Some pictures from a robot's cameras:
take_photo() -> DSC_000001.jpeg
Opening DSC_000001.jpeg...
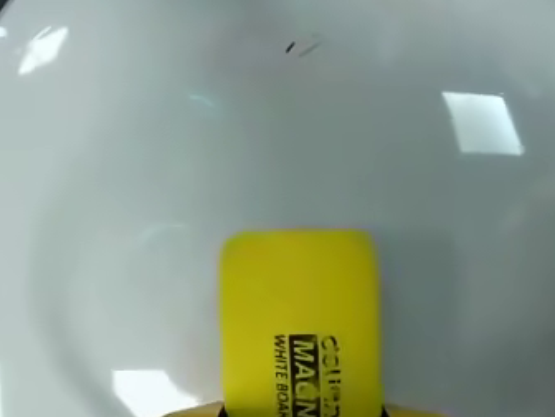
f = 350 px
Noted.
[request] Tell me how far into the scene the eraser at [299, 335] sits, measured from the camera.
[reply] about 3.5in
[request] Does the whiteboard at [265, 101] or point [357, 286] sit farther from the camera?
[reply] the whiteboard at [265, 101]
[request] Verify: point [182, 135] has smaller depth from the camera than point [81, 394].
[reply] no
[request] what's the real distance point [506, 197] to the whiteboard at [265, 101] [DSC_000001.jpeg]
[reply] about 4.8in
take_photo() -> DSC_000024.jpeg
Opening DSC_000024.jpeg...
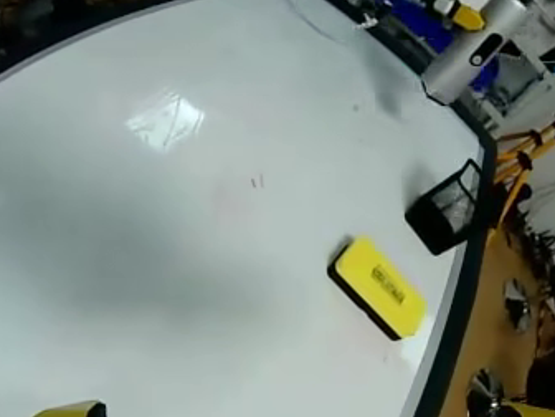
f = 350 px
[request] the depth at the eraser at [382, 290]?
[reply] about 12.7in
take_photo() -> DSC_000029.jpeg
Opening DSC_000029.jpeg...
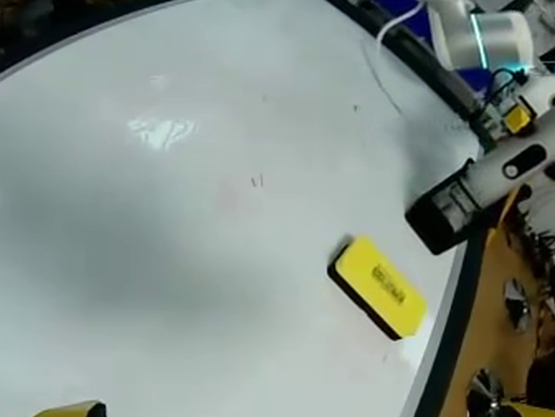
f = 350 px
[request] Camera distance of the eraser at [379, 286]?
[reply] about 12.7in
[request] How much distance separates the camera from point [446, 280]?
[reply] about 16.2in
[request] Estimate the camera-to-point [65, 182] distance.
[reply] about 10.6in
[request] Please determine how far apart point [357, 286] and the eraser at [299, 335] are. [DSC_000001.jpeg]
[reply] about 0.8in
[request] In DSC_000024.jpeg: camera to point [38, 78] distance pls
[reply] about 12.0in
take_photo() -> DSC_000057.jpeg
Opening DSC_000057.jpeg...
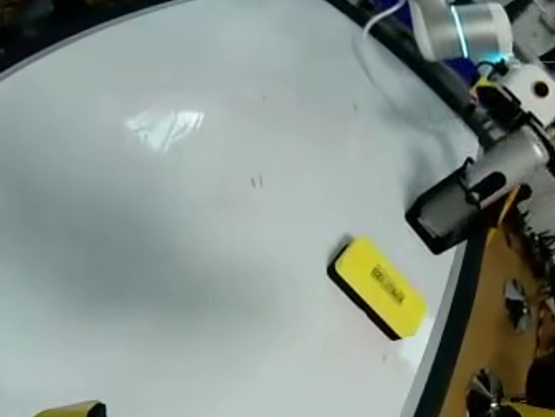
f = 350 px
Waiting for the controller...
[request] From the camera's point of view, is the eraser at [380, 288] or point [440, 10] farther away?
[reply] point [440, 10]
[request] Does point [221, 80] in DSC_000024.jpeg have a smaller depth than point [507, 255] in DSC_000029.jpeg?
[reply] yes
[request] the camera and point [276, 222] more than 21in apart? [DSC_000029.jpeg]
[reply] no
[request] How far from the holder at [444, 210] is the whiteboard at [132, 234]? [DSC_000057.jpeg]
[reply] about 13.5in
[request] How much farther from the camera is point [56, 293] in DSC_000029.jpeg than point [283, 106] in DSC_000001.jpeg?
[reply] 2.4in
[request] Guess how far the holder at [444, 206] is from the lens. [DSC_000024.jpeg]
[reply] about 15.3in
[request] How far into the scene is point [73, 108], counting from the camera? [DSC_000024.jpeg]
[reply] about 12.1in
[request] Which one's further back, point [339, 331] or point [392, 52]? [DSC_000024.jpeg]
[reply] point [392, 52]
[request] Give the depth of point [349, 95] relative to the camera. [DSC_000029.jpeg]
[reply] about 20.3in
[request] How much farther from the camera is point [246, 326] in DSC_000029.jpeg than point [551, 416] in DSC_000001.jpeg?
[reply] 7.0in
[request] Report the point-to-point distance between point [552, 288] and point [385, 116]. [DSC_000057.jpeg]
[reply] about 70.0in
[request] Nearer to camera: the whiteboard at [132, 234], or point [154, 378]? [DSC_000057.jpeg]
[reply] point [154, 378]
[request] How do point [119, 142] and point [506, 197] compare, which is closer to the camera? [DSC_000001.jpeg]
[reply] point [506, 197]
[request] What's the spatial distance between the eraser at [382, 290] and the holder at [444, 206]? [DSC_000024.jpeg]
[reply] about 5.8in
